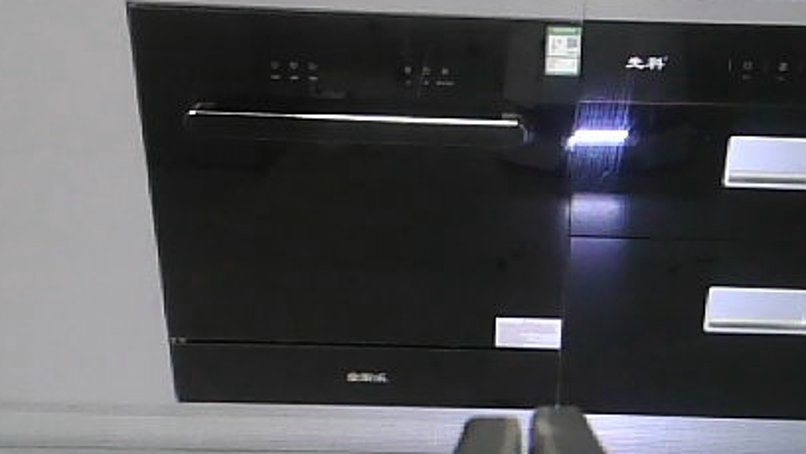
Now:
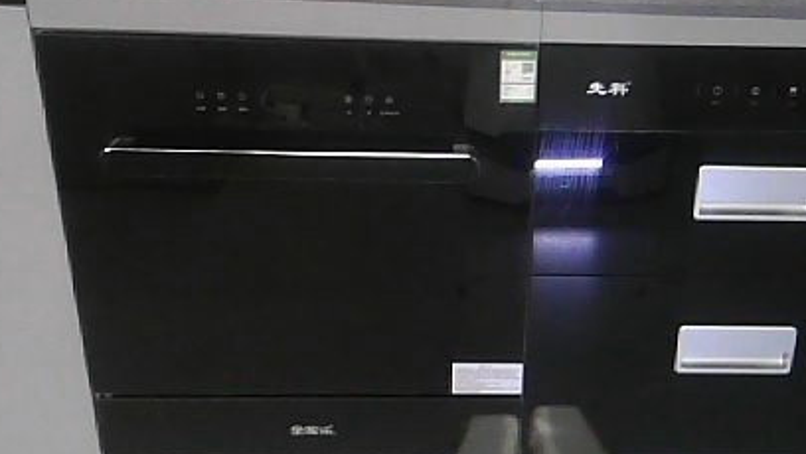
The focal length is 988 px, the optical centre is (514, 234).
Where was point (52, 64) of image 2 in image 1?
[143, 34]
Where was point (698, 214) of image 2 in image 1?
[727, 181]
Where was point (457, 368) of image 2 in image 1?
[500, 322]
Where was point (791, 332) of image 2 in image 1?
out of view
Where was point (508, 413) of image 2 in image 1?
[547, 366]
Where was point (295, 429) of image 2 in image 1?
[351, 376]
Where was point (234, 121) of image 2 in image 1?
[304, 89]
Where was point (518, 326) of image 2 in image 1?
[557, 285]
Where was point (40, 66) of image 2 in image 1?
[133, 35]
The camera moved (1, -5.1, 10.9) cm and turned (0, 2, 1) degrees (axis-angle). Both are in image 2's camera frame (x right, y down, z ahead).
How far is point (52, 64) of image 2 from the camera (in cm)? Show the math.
Match in image 1: (143, 34)
Lens distortion: small
Corrected for the turn = (143, 34) rotated by (0, -2, -1) degrees = (100, 38)
Shift in x = 100 - 52 = 48 px
Pixels from centre = 100 - 514 = -414 px
Depth = (focal length × move right - pixels from centre × move ahead) / shift = (988 × 1 - (-414) × 10.9) / 48 = (988 - (-4512.6)) / 48 = 5500.6 / 48 = 114.6 cm
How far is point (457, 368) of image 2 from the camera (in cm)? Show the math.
Match in image 1: (500, 322)
Lens distortion: small
Corrected for the turn = (500, 322) rotated by (0, -2, -1) degrees = (467, 323)
Shift in y = 323 - 368 = -45 px
Pixels from centre = 323 - 234 = 89 px
Depth = (focal length × move down - pixels from centre × move ahead) / shift = (988 × (-5.1) - 89 × 10.9) / (-45) = (-5038.8 - 970.1) / (-45) = -6008.9 / (-45) = 133.5 cm
